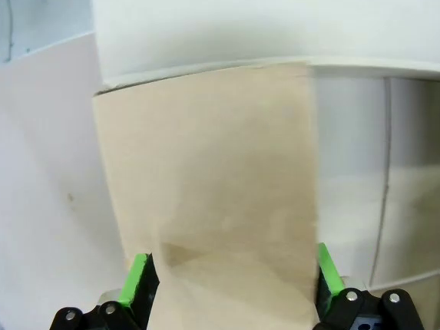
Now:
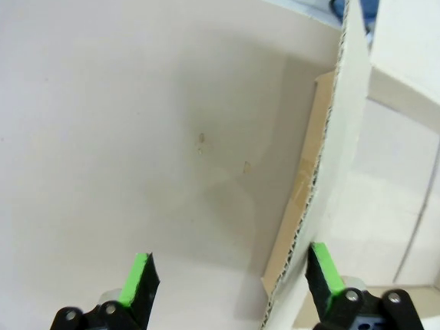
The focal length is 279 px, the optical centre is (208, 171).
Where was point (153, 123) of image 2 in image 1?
[37, 195]
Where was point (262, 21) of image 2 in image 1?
[75, 63]
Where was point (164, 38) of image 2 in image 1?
[16, 122]
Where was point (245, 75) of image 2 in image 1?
[78, 126]
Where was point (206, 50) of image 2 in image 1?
[44, 118]
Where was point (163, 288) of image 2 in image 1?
hidden
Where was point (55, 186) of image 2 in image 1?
[10, 255]
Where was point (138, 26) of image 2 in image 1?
[0, 119]
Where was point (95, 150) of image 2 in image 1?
[17, 225]
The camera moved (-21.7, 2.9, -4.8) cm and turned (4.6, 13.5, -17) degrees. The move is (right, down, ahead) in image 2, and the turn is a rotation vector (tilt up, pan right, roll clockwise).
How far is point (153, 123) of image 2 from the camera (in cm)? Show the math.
Same point in image 1: (37, 195)
Lens distortion: too large to triangulate
Estimated depth: about 28.7 cm
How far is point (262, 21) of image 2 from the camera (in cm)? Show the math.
Same point in image 1: (75, 63)
Lens distortion: too large to triangulate
Estimated depth: about 27.4 cm
